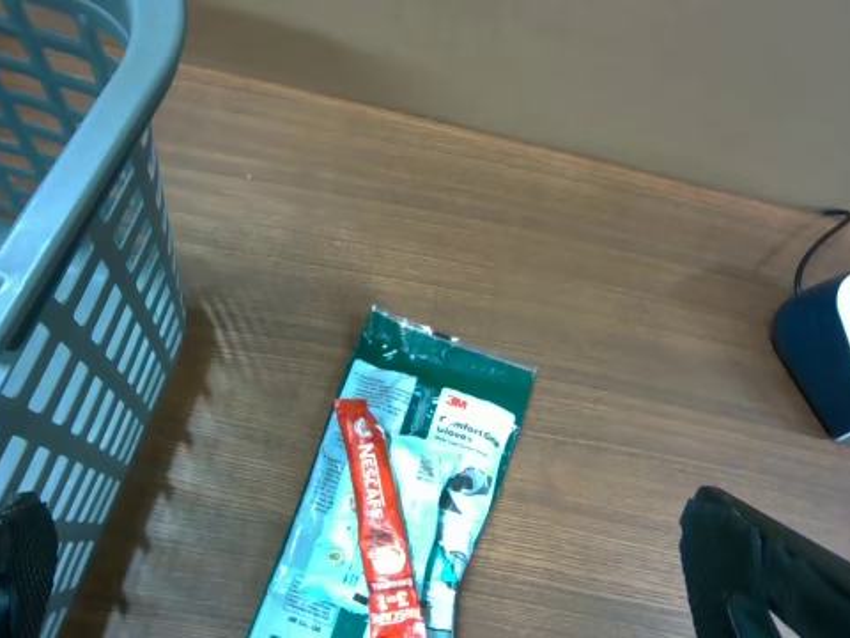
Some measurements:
Operator: How far am I from the basket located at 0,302, measured at the fingertips? Reply in plain English.
Robot: 12.0 cm, roughly.
Operator: How far am I from the packet located at 413,371, measured at the fingertips? Reply in plain English.
Robot: 34.4 cm, roughly.
